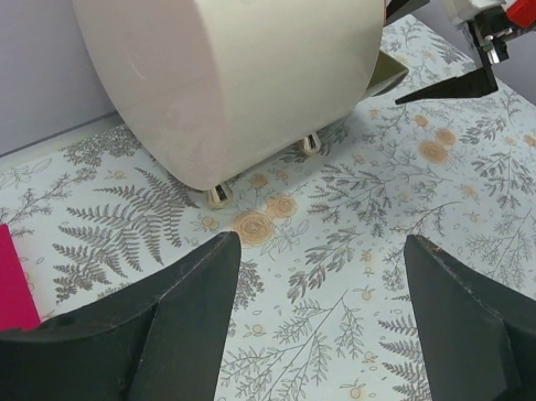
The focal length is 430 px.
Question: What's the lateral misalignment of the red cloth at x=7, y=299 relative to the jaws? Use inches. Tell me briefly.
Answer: The TCP must translate sideways to align with the red cloth at x=7, y=299, by 9.2in left.

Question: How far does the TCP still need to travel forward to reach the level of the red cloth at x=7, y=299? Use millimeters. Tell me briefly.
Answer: The axial distance from the jaws to the red cloth at x=7, y=299 is 57mm.

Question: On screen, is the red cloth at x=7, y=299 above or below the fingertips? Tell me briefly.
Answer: In the photo, the red cloth at x=7, y=299 is below the fingertips.

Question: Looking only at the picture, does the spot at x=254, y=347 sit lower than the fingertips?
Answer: Yes.

